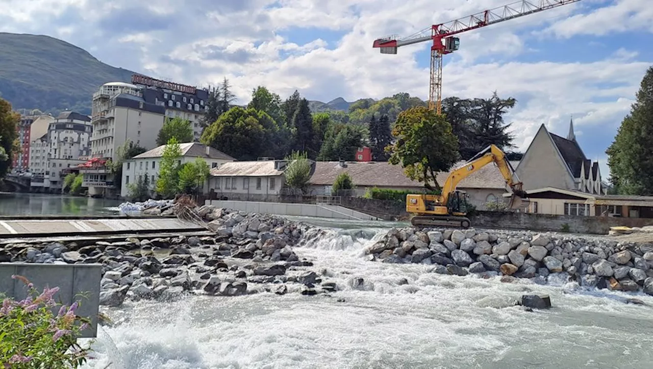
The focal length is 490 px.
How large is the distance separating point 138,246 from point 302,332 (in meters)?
15.5

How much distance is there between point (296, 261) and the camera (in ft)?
64.7

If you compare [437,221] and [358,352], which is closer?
[358,352]

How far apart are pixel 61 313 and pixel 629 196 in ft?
122

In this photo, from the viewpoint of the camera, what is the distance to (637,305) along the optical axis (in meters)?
14.6

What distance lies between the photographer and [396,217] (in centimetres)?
3912

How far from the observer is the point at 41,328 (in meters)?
3.53

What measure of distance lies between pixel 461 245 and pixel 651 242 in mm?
7191

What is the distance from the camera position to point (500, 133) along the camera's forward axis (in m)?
66.3

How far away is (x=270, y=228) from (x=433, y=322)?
1755 cm

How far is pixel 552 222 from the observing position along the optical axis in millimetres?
32906

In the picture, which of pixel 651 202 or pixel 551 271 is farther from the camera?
pixel 651 202

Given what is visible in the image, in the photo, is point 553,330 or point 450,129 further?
point 450,129

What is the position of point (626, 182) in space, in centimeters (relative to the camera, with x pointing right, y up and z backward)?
(2786, 19, -4556)

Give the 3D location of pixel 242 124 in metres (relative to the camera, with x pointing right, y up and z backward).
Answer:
(-12.65, 8.94, -73.44)

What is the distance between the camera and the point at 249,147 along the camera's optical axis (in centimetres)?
7381

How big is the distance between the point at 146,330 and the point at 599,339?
32.4ft

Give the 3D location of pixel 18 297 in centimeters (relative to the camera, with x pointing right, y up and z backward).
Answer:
(-379, -139, -603)

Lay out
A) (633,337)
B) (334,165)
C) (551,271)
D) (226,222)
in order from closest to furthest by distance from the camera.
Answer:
(633,337)
(551,271)
(226,222)
(334,165)

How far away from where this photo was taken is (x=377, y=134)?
79750 mm

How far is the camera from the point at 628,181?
4444cm

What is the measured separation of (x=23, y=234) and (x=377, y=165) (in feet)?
116

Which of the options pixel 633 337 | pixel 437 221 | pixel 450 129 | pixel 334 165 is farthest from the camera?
pixel 334 165
